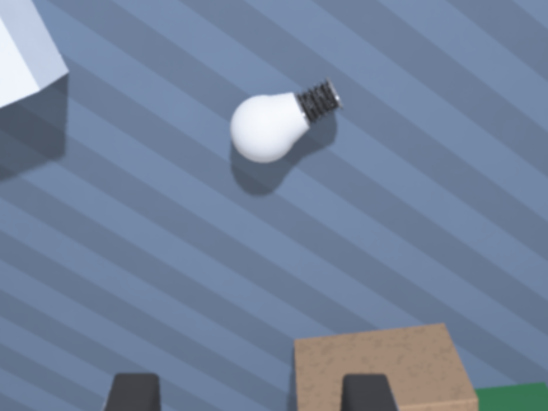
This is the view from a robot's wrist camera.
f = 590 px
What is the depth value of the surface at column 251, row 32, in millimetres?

About 213 millimetres

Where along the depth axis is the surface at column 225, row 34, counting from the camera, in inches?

About 8.4 inches

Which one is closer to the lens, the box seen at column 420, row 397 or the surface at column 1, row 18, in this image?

The surface at column 1, row 18

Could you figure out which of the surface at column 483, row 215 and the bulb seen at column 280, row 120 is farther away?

The surface at column 483, row 215

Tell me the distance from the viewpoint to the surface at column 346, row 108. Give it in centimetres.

About 22.5 centimetres

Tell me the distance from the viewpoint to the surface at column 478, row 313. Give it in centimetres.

About 26.3 centimetres

